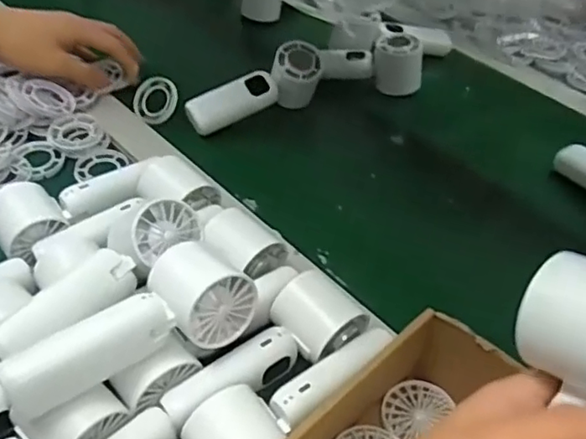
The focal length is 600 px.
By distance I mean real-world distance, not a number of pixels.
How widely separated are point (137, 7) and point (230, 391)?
1502 mm

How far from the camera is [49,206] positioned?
50.0 centimetres

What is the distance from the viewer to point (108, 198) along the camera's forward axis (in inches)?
20.46

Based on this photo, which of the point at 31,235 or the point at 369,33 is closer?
the point at 31,235

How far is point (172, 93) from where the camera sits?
645 millimetres

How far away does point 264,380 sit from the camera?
41.4 centimetres

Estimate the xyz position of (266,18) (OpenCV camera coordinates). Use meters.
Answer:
(-0.037, -0.275, 0.818)

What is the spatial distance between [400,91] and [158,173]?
1.103 feet

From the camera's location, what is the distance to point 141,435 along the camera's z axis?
368mm

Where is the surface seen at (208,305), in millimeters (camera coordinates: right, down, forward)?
(-54, 55, 380)

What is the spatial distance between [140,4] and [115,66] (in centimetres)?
105.4

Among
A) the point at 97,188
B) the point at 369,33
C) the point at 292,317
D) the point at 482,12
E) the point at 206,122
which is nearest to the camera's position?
the point at 292,317

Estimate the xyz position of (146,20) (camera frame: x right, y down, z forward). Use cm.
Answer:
(-41.4, -56.2, 168.5)

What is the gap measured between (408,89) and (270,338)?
0.420 meters

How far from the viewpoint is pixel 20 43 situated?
22.67 inches

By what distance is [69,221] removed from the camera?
19.41 inches

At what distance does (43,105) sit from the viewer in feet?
2.006

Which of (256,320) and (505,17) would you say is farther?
(505,17)

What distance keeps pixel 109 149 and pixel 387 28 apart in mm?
386

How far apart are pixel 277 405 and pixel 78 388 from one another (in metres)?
0.123

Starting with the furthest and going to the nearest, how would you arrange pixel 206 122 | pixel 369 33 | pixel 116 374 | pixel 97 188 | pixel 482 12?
pixel 482 12, pixel 369 33, pixel 206 122, pixel 97 188, pixel 116 374

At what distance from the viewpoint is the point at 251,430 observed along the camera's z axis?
14.89 inches

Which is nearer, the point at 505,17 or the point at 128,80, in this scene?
the point at 128,80
